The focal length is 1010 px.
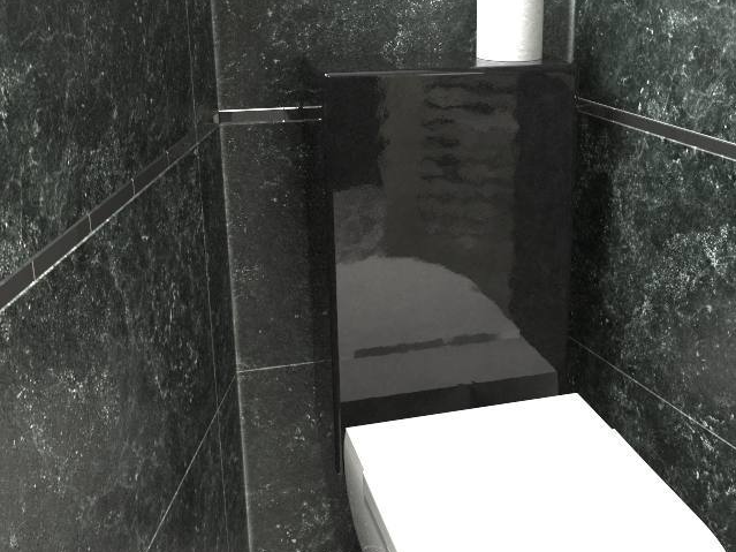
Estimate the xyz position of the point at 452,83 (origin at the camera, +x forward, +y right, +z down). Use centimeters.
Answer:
(182, 15, -35)

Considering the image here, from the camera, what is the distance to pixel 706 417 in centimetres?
185

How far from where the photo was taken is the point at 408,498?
1.66m

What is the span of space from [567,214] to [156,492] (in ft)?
2.99

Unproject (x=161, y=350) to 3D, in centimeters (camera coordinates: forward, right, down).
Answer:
(164, -32, 12)

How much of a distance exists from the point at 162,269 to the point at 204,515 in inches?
20.9

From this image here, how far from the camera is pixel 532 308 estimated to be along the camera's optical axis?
6.58 feet

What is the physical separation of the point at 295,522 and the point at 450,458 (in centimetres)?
67

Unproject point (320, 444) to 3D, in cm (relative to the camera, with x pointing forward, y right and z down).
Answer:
(227, -10, 37)

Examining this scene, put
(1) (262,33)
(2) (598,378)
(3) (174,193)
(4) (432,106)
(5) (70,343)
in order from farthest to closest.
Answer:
(2) (598,378)
(1) (262,33)
(4) (432,106)
(3) (174,193)
(5) (70,343)

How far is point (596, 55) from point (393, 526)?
3.40 ft

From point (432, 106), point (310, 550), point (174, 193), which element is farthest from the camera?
point (310, 550)

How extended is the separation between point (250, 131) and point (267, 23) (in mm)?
212

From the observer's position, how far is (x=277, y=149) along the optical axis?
204cm

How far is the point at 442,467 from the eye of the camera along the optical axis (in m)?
1.75

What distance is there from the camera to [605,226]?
2.08 m

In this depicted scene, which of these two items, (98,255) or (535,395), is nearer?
(98,255)

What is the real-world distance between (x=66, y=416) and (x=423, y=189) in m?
0.83

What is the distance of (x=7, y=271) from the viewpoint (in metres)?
1.10

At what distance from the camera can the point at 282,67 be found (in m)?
1.98

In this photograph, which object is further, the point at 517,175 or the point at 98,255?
the point at 517,175

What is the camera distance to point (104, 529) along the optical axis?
4.60ft

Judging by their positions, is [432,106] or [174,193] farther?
[432,106]
